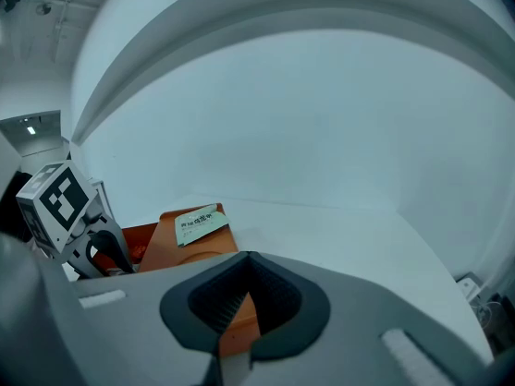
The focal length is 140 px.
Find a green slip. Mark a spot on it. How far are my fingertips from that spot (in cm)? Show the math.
Where the fingertips would meet: pixel (246, 249), depth ~ 10.7 cm
Green slip: pixel (198, 224), depth ~ 22.0 cm
Forward = object depth - fingertip depth = 22.0 - 10.7 = 11.3 cm
Right of the fingertips ~ -8.8 cm
Down from the fingertips ~ 1.6 cm
Distance = sqrt(forward**2 + right**2 + down**2) = sqrt(11.3**2 + (-8.8)**2 + 1.6**2) = 14.4 cm
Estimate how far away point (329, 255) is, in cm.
23.4
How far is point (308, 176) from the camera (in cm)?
41.3
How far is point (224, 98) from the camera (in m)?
0.435
